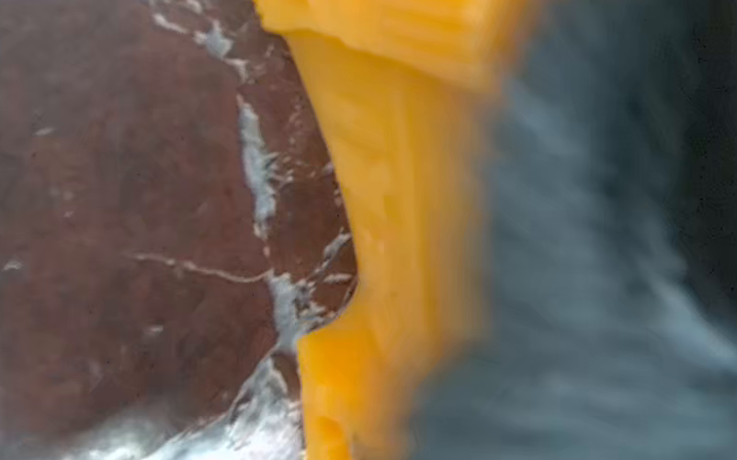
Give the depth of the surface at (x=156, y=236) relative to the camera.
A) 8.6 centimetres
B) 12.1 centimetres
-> B
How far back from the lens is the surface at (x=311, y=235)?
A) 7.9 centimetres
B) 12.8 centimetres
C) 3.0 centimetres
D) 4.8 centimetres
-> B
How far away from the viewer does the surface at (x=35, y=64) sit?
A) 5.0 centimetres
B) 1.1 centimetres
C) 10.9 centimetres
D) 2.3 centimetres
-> C
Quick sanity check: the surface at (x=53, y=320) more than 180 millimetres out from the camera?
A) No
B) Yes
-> A
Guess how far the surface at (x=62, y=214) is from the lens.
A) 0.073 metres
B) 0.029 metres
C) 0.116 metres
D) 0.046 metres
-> C
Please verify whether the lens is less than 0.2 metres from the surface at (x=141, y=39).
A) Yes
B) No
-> A
